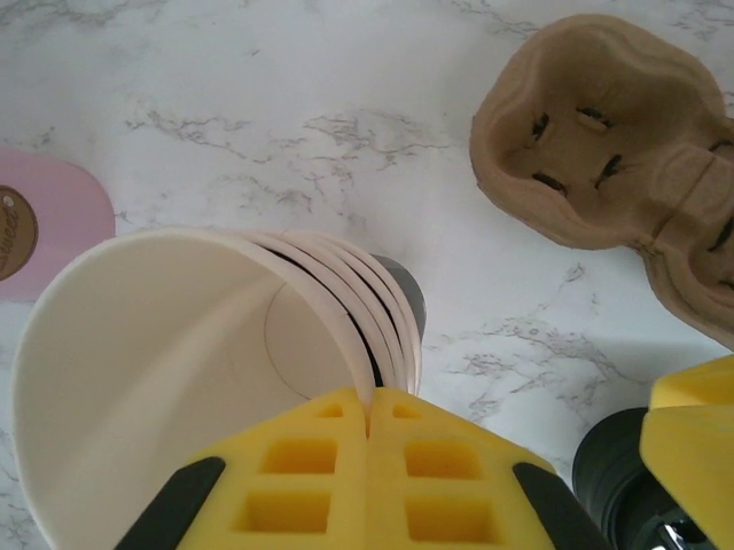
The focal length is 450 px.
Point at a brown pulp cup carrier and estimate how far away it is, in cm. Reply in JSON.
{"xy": [602, 131], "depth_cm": 25.7}
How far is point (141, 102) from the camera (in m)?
0.334
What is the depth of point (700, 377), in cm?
14.2
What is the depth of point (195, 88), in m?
0.326
